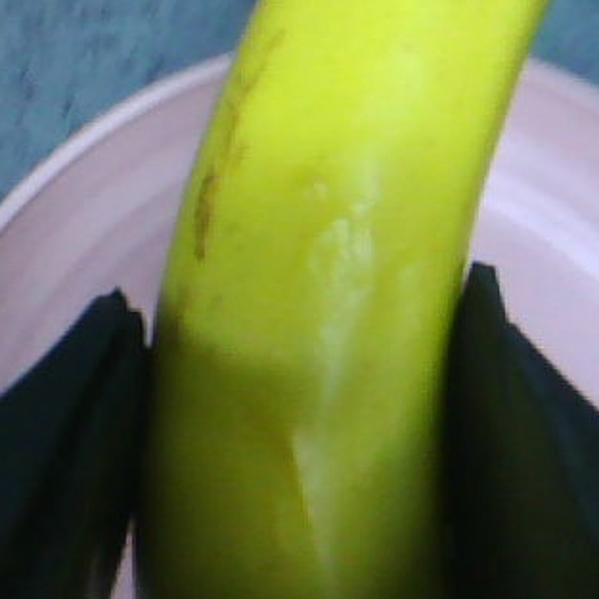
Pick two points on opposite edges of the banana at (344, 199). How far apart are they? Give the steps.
True span ≈ 3.5 cm
Opposite edges: (193, 171), (472, 224)
Apparent span = √((472 - 193)² + (224 - 171)²) = 284 px
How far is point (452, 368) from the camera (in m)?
0.12
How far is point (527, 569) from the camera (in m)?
0.09
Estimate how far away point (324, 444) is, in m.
0.10
